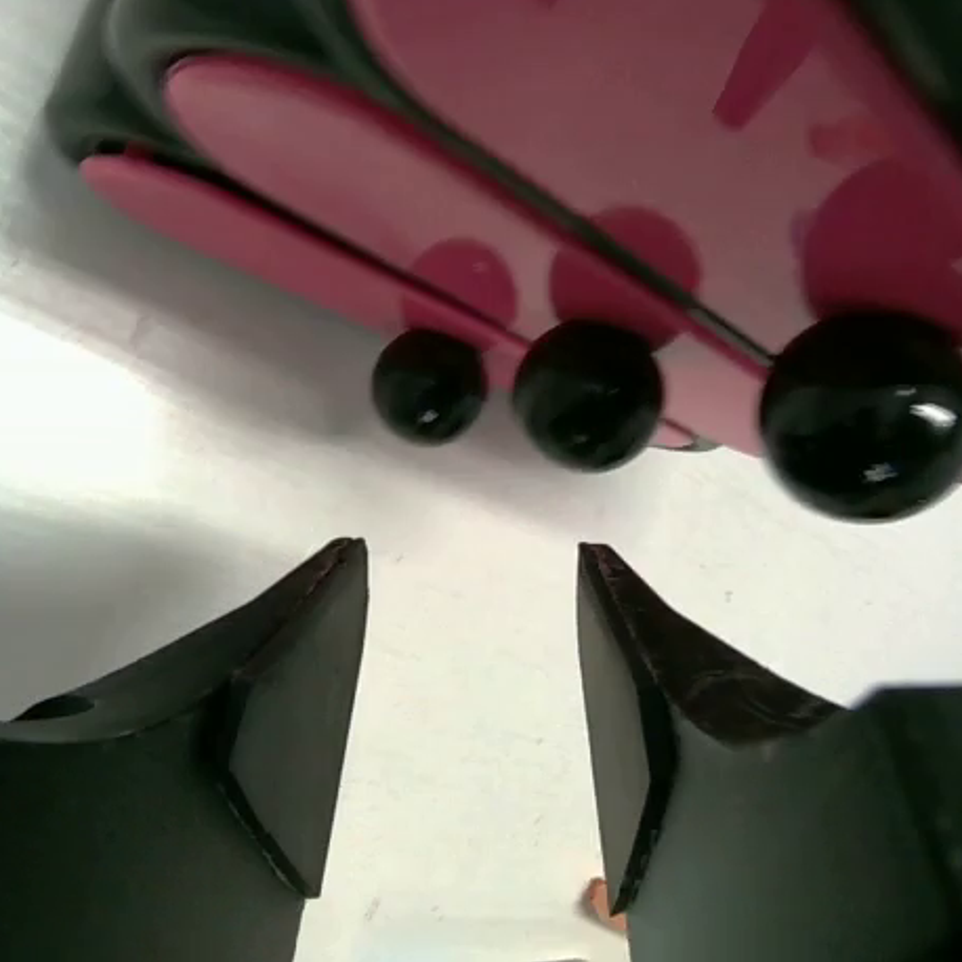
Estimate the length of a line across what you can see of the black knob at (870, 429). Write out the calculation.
Real span ≈ 3.0 cm
Endpoints: (870, 314), (870, 519)
Span in the image = 519 − 314 = 205 px
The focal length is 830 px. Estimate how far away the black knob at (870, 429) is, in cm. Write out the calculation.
Distance from the camera = focal length × real span ÷ span in the image = 830 × 3.0 ÷ 205 = 12.1 cm
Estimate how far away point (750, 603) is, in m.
0.37
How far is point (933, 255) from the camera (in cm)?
10.2
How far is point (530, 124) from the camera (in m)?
0.10
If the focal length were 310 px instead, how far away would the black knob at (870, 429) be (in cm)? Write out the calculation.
Distance from the camera = focal length × real span ÷ span in the image = 310 × 3.0 ÷ 205 = 4.5 cm
